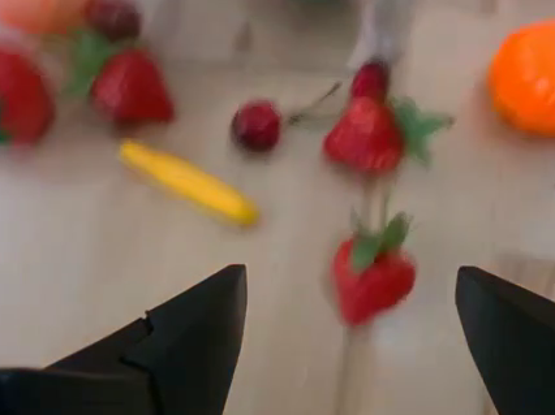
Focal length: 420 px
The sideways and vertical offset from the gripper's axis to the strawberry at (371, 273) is 0.4 in to the right and 0.8 in down.
